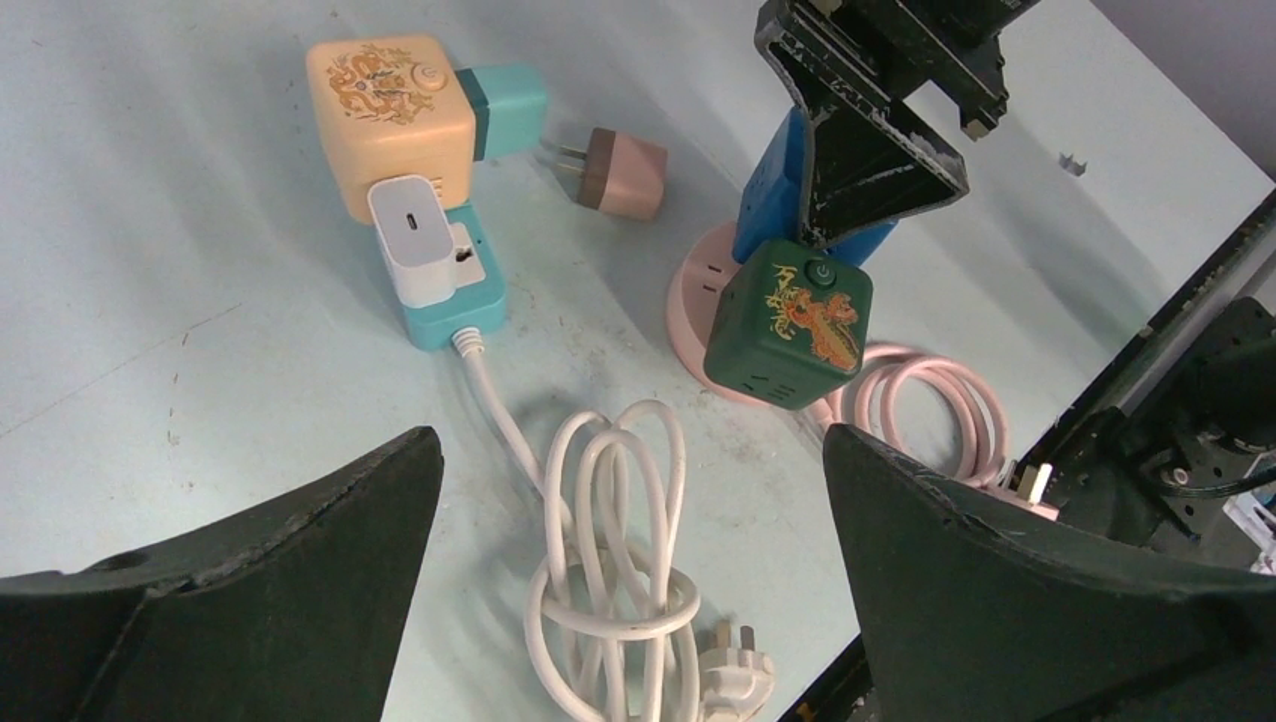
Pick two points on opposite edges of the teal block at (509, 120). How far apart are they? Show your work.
Physical span ~ 4.2 cm
Edge pixels: (499, 67), (516, 153)
Span in the image = sqrt((516 - 499)**2 + (153 - 67)**2) = 88 px
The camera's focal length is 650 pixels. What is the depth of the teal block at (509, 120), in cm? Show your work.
Depth = focal length * physical span / span in the image = 650 * 4.2 / 88 = 31.0 cm
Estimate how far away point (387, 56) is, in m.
0.27
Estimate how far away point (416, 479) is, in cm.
13.1
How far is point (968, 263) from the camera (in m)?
0.43
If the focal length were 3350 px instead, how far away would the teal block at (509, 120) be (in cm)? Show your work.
Depth = focal length * physical span / span in the image = 3350 * 4.2 / 88 = 159.9 cm
